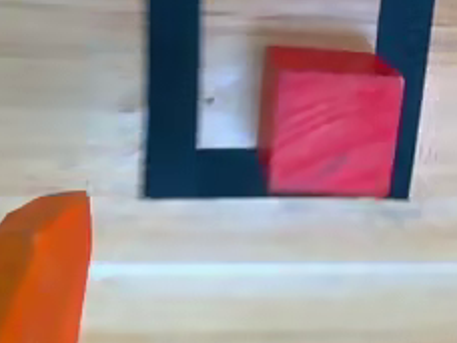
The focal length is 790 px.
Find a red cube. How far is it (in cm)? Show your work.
Position in the image: (329, 103)
Edge pixels: (325, 193), (335, 51)
Size in pixels = √((335 − 325)² + (193 − 51)²) = 142 px
Physical size ≈ 4.8 cm
Distance = focal length × physical size / size in pixels = 790 × 4.8 / 142 = 26.7 cm
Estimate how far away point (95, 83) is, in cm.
27.5
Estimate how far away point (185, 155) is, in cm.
28.8
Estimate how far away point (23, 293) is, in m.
0.105
